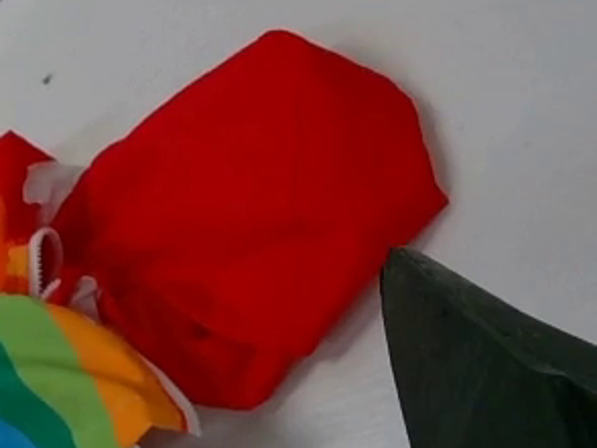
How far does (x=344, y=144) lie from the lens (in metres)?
0.42

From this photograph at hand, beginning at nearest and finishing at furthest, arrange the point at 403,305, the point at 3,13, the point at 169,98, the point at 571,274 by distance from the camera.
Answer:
the point at 403,305, the point at 571,274, the point at 169,98, the point at 3,13

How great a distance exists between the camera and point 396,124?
1.395ft

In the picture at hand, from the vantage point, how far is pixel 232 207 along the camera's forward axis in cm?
44.8

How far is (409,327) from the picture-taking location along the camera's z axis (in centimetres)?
13.8

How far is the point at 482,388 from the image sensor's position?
10.6cm

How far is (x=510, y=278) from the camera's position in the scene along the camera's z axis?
15.44 inches

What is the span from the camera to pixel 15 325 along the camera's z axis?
0.42 meters

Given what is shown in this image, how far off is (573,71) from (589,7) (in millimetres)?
37

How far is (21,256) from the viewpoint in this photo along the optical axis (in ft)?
1.54

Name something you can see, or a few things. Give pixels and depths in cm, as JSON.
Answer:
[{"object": "hood", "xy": [254, 209], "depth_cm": 43.8}]

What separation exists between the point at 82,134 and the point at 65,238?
10.4 cm

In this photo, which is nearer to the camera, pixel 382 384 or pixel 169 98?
pixel 382 384

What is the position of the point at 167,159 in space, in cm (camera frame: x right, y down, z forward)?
(-8.3, -4.1, 49.8)

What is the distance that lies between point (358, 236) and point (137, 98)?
244 millimetres

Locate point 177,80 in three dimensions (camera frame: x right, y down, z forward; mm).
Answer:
(-87, -103, 561)

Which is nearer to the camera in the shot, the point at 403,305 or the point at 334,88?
the point at 403,305

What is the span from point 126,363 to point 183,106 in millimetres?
175
